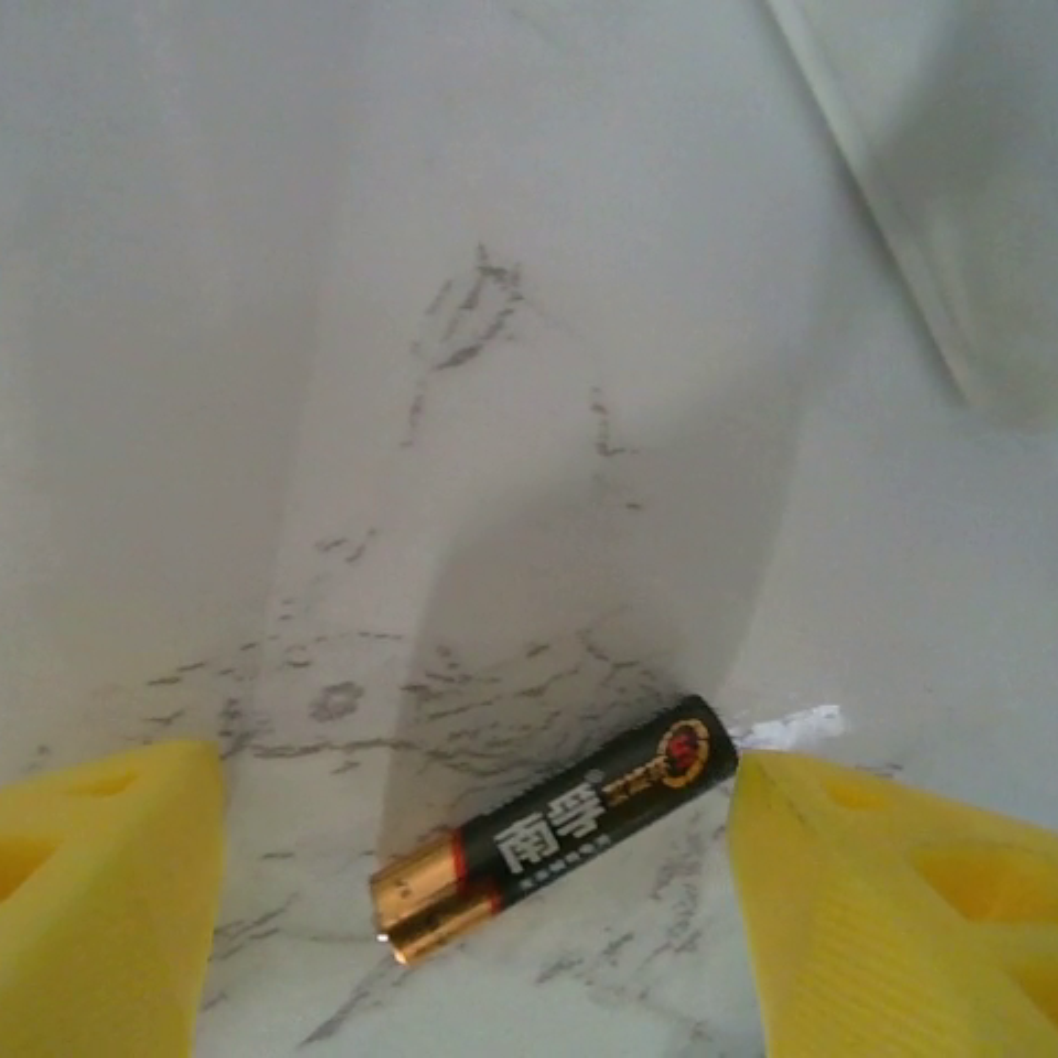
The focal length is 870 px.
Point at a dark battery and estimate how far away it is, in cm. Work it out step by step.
Location: (556, 827)
Endpoints: (376, 926), (721, 726)
Size in the image = √((721 - 376)² + (926 - 726)²) = 399 px
Actual size ≈ 4.4 cm
Depth = focal length × actual size / size in the image = 870 × 4.4 / 399 = 9.6 cm
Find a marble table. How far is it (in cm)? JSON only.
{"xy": [104, 441], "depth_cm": 8.5}
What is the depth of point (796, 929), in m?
0.078
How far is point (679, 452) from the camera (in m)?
0.098
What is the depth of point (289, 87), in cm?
8.4
